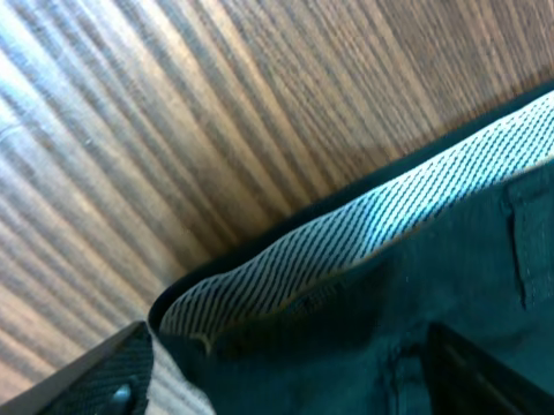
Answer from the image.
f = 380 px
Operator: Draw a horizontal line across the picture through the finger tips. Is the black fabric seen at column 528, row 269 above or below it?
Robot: above
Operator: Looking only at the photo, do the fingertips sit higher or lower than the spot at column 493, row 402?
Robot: higher
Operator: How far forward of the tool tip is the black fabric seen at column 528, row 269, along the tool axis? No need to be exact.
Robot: 3 cm
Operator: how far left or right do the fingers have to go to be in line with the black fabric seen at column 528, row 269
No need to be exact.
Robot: right 8 cm
